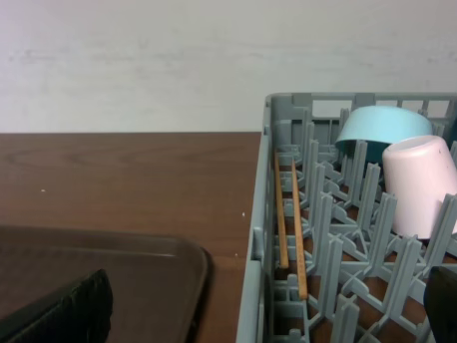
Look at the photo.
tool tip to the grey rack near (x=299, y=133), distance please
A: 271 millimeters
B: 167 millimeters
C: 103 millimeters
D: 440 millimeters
D
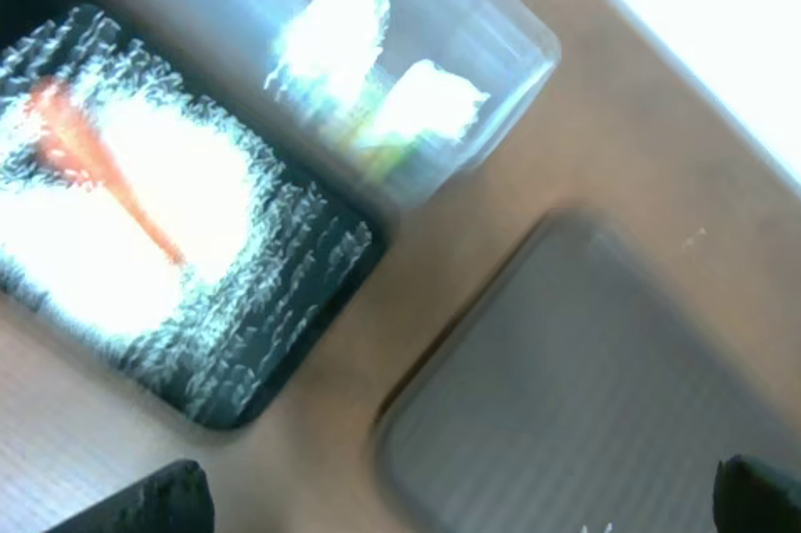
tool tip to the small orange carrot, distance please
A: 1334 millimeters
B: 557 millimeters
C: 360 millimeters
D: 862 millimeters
C
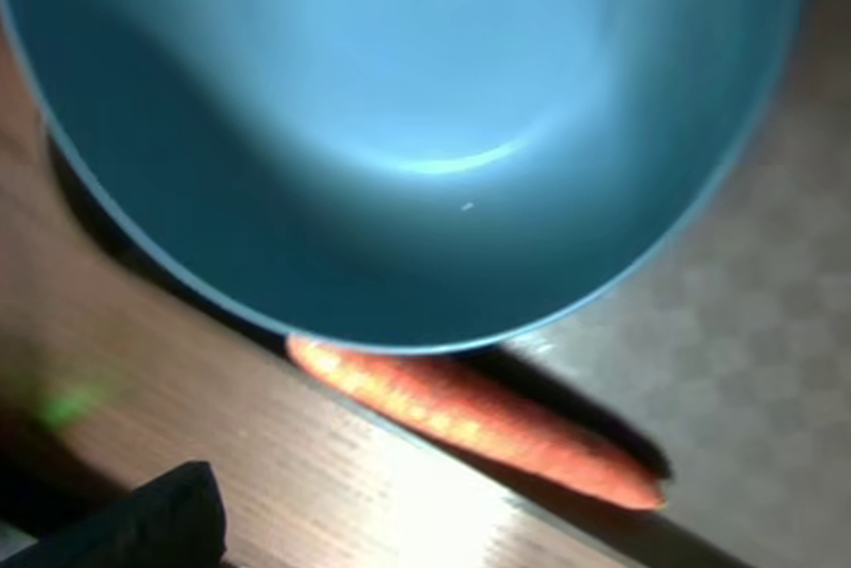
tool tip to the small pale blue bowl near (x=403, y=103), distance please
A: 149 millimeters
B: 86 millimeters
A
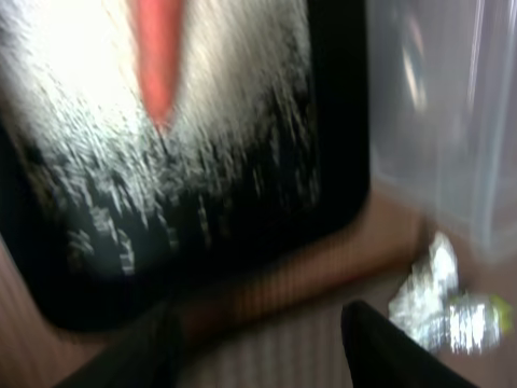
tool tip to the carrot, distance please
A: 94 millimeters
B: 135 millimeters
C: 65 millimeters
B
